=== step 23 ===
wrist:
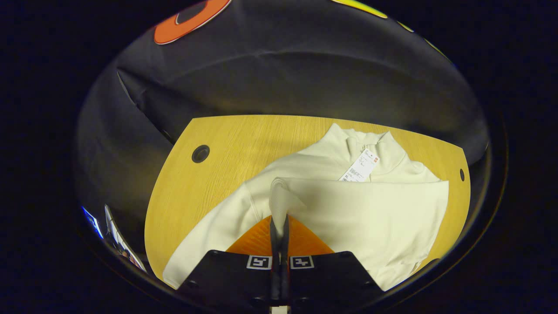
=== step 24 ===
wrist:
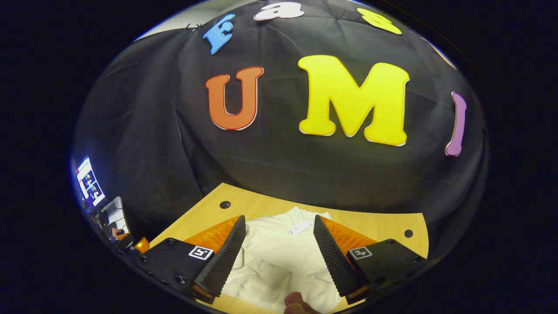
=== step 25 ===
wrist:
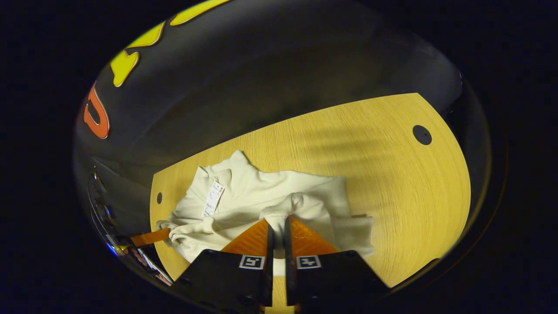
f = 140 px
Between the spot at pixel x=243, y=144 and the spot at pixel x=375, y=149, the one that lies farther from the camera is the spot at pixel x=243, y=144.
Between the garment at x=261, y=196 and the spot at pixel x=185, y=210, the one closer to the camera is the garment at x=261, y=196.
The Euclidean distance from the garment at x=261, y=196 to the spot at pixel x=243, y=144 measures one hundred seventy-three millimetres.
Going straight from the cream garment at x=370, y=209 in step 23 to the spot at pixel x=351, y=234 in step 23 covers sixty-one millimetres.
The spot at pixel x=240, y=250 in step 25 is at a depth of seventy-seven millimetres.
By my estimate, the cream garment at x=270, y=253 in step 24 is three hundred ninety-one millimetres from the camera.
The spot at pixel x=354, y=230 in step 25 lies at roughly one hundred sixty-nine millimetres from the camera.
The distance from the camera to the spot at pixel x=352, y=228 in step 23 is one hundred eighty-two millimetres.
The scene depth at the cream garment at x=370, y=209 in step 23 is one hundred ninety-five millimetres.
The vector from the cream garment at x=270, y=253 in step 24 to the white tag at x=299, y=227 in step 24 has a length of one hundred seventy-two millimetres.
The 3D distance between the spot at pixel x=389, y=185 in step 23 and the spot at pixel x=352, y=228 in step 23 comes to one hundred twenty-six millimetres.
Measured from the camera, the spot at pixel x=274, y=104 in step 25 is three hundred two millimetres away.
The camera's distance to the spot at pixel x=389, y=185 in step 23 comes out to two hundred thirteen millimetres.
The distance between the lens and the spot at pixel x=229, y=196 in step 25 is two hundred seventy-six millimetres.
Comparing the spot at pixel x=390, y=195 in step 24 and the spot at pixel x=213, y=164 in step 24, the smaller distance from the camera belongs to the spot at pixel x=390, y=195 in step 24.
